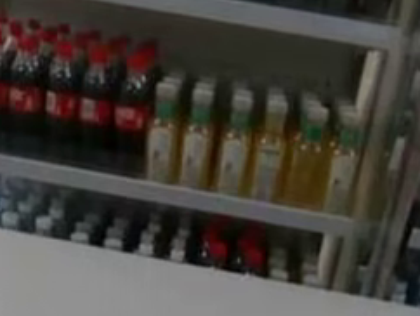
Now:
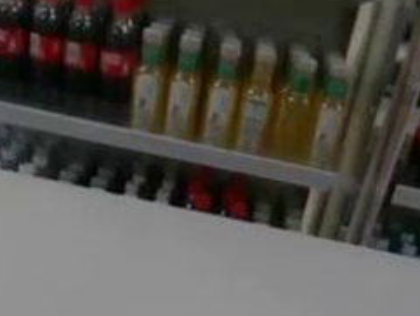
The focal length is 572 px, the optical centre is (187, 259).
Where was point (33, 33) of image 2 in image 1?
[49, 91]
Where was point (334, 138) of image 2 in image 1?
[347, 183]
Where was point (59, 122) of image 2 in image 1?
[75, 176]
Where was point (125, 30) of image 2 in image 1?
[139, 85]
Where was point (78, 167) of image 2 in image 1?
[94, 218]
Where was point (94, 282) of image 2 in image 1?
out of view
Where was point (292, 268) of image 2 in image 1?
out of view
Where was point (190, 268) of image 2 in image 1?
out of view
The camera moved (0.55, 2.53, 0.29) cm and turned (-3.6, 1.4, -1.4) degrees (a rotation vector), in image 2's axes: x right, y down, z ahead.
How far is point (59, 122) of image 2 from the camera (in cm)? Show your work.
Same point in image 1: (75, 176)
Lens distortion: small
With the camera's turn undone = (75, 176) rotated by (3.6, -1.4, 1.4) degrees = (62, 135)
Shift in y = 135 - 122 = 13 px
Pixels from centre = 135 - 259 = -124 px
Depth = (focal length × move down - pixels from centre × move ahead) / shift = (572 × 2.53 - (-124) × 0.29) / 13 = (1447.16 - (-35.96)) / 13 = 1483.12 / 13 = 114.1 cm
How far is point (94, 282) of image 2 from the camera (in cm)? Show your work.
Same point in image 1: out of view, so can't triangulate
Estimated depth ≈ 48.1 cm
